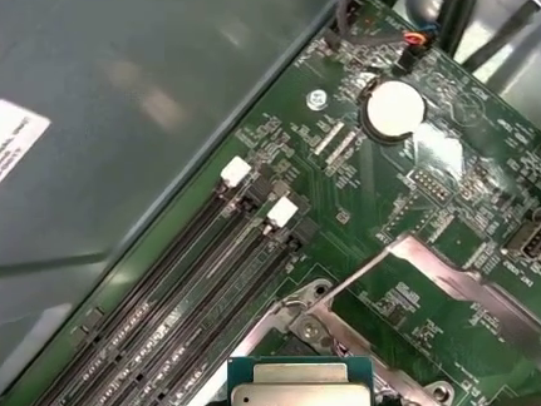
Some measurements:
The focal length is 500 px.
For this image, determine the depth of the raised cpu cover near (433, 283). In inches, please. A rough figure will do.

approximately 7 in

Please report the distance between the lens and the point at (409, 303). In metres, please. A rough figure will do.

approximately 0.18 m

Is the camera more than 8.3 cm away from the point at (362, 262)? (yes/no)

yes

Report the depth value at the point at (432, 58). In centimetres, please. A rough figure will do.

approximately 18 cm

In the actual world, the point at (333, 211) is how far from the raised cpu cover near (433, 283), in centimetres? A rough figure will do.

approximately 5 cm

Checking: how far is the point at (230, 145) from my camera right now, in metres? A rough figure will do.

approximately 0.18 m

